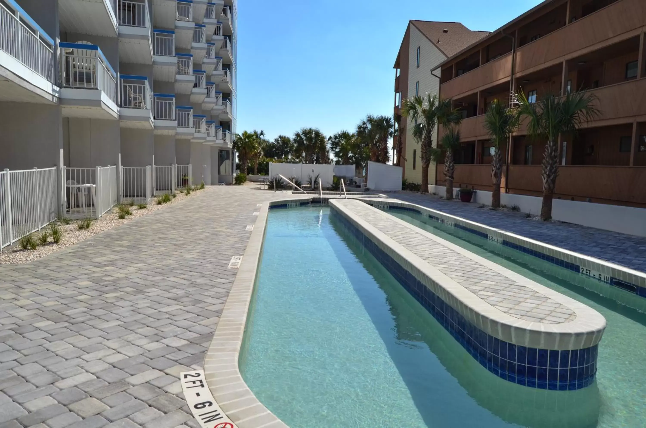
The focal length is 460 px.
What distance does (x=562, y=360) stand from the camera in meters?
4.53

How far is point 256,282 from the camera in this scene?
8086 millimetres

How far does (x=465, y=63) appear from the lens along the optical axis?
2909 centimetres

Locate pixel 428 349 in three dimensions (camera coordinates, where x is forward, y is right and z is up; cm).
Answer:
(571, 132, -170)

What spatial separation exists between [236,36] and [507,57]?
37060mm

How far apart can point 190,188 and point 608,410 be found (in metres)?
25.0

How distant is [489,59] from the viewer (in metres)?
26.8

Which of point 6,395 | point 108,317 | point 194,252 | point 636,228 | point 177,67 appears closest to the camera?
point 6,395

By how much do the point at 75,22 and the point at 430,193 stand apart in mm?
21439

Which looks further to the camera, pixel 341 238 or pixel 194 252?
pixel 341 238

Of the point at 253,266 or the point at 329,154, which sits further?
the point at 329,154

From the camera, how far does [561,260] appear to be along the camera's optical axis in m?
9.68

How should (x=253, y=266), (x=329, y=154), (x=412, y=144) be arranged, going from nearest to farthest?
(x=253, y=266)
(x=412, y=144)
(x=329, y=154)

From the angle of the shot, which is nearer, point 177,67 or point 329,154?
point 177,67

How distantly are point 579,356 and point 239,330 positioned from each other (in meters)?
3.46

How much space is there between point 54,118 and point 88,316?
9.36 metres

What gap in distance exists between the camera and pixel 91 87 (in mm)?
13992

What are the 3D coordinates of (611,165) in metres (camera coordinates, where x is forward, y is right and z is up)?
(16.59, 10.46, 1.77)

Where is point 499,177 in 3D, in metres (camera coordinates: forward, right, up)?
(19.56, 7.55, 1.55)

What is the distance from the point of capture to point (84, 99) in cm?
1288

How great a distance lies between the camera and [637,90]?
1334 cm

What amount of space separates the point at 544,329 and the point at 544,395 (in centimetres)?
64

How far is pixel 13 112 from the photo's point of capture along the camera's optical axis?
40.9 feet
